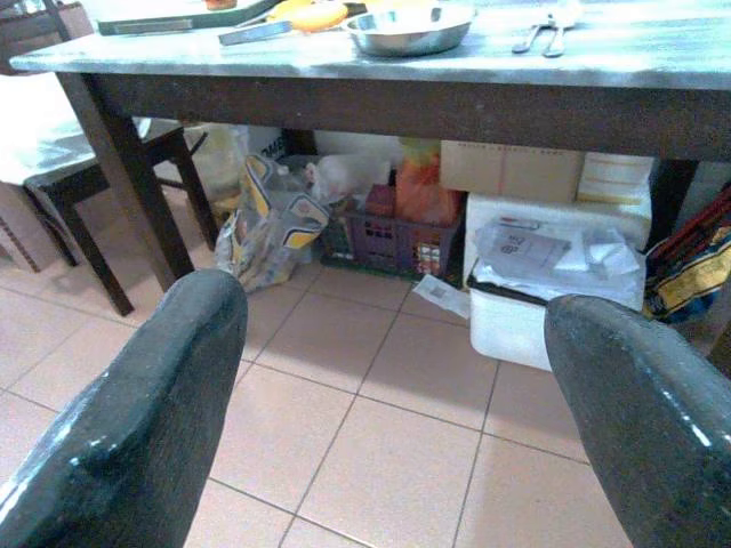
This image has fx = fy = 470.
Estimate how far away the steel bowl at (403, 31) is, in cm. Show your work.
True size ≈ 13.4 cm
Endpoints: (350, 36), (469, 27)
Apparent size = √((469 − 350)² + (36 − 27)²) = 119 px
Depth = focal length × true size ÷ apparent size = 470 × 13.4 ÷ 119 = 52.9 cm
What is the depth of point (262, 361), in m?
1.12
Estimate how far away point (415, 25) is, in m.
0.59
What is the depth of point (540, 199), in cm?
103.8
